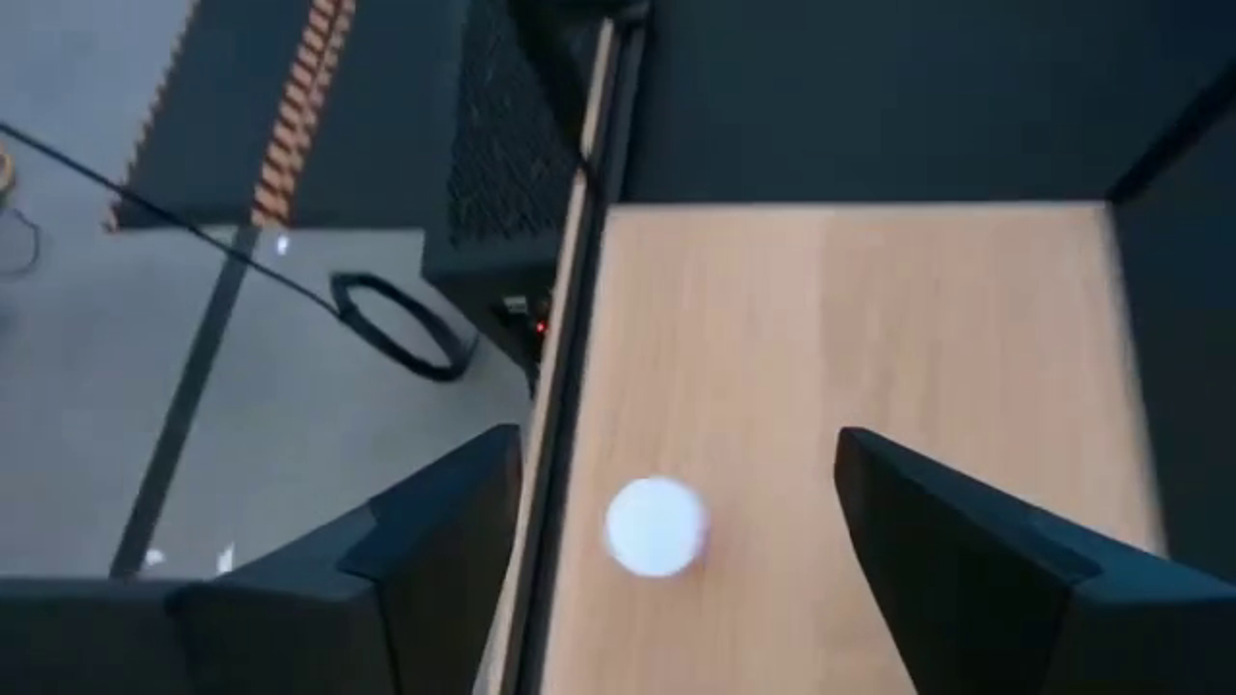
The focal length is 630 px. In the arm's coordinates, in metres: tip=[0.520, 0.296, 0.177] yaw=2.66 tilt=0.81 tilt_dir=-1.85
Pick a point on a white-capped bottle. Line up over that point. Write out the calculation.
White-capped bottle: pixel (655, 526)
Spot straight below the gripper: (727, 555)
Gap right in the image ≈ -0.015 m
Gap up in the image ≈ 0.000 m
Image right, in the arm's axes = (cos(yaw), sin(yaw)) = (cos(2.66), sin(2.66)) = (-0.886, 0.463)
Image up, in the arm's axes = (-sin(yaw), cos(yaw)) = (-0.463, -0.886)
Move = gap right × image right + gap up × image up = -0.015 × (-0.886, 0.463) + 0.000 × (-0.463, -0.886) = (0.013, -0.007) m
Target = tip + move = (0.520, 0.296) + (0.013, -0.007) = (0.533, 0.289) m
Distance to move = √(0.013² + (-0.007)²) = 0.015 m
Already lined up (within 0.02 m)? 0.015 < 0.02, so yes
